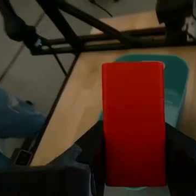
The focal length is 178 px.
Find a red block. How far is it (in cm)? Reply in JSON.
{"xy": [133, 109], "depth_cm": 8.7}
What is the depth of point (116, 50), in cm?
62.5
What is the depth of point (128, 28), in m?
0.657
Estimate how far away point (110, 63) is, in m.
0.089
